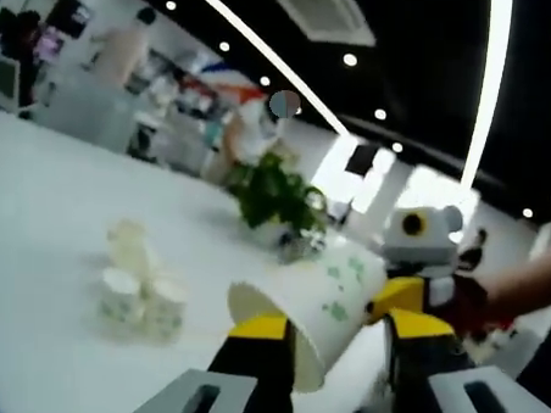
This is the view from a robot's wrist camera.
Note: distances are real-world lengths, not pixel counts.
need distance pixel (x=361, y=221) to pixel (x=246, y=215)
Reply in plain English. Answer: Pixel (x=246, y=215) lies at a distance from pixel (x=361, y=221) of about 15.0 ft.
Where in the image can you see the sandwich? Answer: There isn't a sandwich in this view.
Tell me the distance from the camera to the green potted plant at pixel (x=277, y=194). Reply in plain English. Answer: By my estimate, the green potted plant at pixel (x=277, y=194) is 2.7 ft from the camera.
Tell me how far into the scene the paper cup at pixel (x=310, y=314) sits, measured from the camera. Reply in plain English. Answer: The paper cup at pixel (x=310, y=314) sits 0.4 ft from the camera.
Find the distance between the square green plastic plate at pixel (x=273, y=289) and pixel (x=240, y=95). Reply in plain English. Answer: I can't tell, because I don't see any square green plastic plate.
